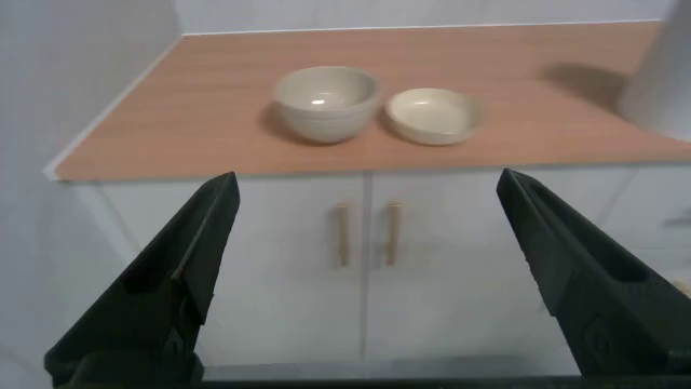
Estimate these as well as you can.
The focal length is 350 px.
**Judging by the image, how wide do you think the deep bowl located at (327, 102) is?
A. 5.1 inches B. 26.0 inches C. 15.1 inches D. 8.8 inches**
A.

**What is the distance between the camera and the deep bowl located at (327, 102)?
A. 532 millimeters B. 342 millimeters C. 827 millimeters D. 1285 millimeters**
A.

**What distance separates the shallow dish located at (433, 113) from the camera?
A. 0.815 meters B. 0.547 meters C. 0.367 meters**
B.

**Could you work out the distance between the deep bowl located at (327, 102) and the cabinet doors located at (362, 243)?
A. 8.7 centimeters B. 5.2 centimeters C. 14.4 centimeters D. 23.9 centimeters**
D.

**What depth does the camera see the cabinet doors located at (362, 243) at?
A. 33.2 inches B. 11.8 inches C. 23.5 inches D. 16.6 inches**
C.

